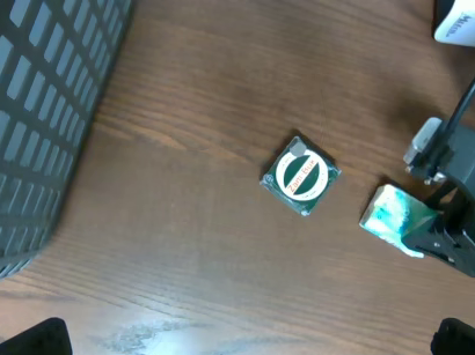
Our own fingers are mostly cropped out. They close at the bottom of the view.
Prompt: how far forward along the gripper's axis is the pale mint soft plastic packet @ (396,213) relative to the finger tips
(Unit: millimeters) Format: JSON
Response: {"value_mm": 291}

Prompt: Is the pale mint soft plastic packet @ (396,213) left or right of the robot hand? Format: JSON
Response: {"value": "right"}

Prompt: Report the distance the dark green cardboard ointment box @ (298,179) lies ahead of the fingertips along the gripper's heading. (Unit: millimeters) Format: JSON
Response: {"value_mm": 305}

